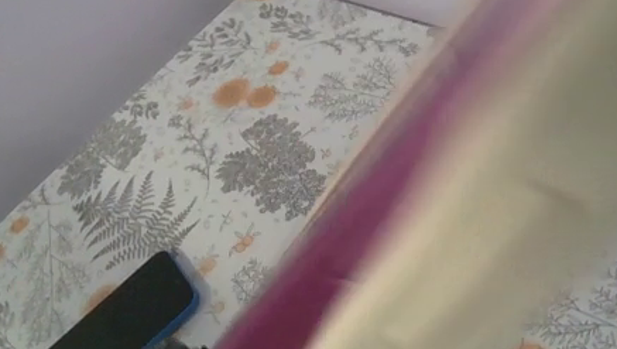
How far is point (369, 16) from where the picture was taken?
0.609m

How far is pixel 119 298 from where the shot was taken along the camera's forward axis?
1.646 feet

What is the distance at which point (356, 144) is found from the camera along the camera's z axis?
513 mm

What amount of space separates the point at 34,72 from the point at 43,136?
0.074 m

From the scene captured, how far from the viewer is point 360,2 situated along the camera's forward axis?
63.1cm

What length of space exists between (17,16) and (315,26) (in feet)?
1.000

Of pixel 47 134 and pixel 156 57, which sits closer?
pixel 47 134

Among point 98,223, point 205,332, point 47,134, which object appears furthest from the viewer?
point 47,134

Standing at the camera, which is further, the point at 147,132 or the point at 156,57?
the point at 156,57

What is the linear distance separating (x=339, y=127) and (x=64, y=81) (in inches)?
13.54

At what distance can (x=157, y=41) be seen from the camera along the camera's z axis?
74.3 cm

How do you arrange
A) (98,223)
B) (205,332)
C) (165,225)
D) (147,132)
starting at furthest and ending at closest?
(147,132)
(98,223)
(165,225)
(205,332)

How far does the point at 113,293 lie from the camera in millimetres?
507

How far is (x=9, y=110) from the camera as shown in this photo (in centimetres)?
66.1

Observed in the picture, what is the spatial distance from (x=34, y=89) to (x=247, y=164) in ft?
0.933

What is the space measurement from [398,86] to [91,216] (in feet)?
1.034

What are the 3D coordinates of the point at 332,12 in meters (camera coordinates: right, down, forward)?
(0.026, -0.171, 0.637)

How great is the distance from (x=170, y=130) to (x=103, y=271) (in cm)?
15.9

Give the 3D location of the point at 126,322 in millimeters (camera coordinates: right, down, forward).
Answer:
(-142, 116, 482)

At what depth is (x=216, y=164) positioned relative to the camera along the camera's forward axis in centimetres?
56.5

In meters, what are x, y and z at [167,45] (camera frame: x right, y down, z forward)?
(-0.172, -0.158, 0.754)

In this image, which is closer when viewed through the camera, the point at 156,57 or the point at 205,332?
the point at 205,332

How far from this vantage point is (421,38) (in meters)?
0.560
